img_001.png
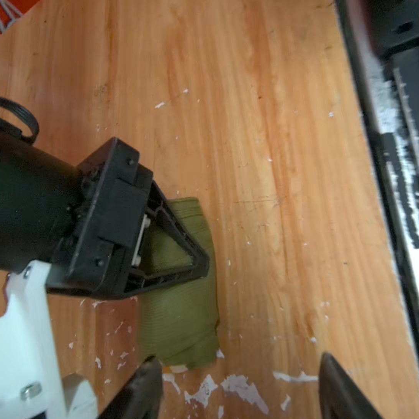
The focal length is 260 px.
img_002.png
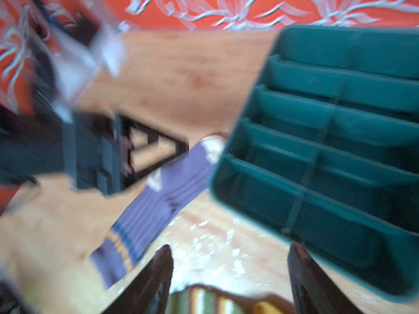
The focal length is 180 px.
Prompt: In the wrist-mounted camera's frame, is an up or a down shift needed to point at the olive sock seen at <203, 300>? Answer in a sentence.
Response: In the wrist camera frame, the gripper points at the olive sock seen at <203, 300> by going down.

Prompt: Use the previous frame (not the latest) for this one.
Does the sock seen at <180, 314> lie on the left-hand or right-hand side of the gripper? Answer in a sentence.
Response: With the gripper as reference, the sock seen at <180, 314> sits to the left.

